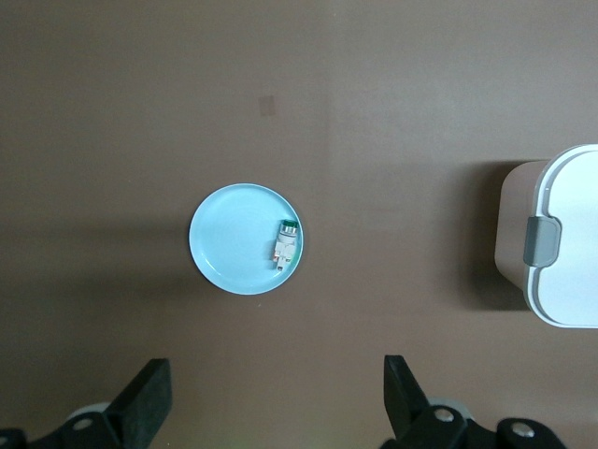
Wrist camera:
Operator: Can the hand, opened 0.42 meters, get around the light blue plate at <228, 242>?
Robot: yes
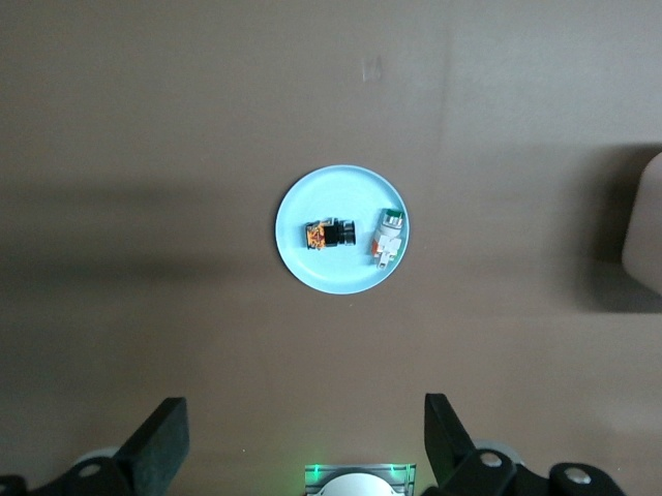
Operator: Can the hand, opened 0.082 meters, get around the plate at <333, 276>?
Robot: no
